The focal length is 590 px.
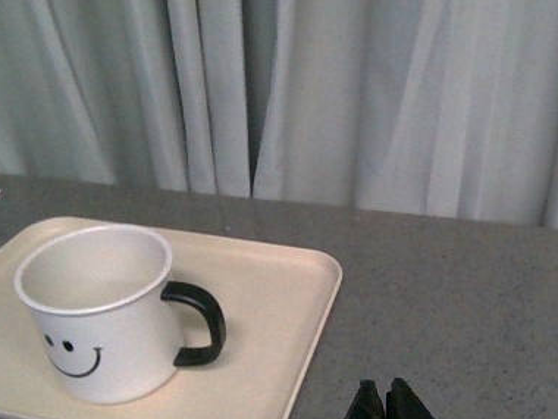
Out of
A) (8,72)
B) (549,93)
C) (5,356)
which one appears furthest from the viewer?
(8,72)

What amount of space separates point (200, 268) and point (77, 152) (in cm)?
24.7

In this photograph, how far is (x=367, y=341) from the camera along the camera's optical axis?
0.424 m

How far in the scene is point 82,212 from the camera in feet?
2.063

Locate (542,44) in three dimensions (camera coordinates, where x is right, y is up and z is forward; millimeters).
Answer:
(224, 140, 491)

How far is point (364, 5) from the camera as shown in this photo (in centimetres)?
50.5

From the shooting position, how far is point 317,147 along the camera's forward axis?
598 millimetres

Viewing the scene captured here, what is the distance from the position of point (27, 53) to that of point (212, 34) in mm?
214

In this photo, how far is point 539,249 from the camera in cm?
51.8

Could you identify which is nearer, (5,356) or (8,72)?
(5,356)

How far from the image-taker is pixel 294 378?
39.6 centimetres

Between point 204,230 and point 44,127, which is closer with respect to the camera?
point 204,230

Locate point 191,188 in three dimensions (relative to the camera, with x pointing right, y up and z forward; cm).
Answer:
(-9.5, 2.1, 66.2)

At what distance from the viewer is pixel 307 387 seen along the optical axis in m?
0.388

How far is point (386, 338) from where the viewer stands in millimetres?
426

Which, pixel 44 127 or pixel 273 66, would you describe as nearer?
pixel 273 66

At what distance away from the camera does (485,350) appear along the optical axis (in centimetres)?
40.6

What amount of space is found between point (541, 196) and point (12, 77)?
566 millimetres

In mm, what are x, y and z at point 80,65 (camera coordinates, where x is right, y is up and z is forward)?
(-199, 144, 627)

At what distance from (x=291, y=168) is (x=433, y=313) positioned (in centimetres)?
23.7

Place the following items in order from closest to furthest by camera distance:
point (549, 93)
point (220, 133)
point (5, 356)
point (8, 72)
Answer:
point (5, 356)
point (549, 93)
point (220, 133)
point (8, 72)

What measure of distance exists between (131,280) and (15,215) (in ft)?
0.870

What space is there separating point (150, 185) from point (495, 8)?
40.5 centimetres
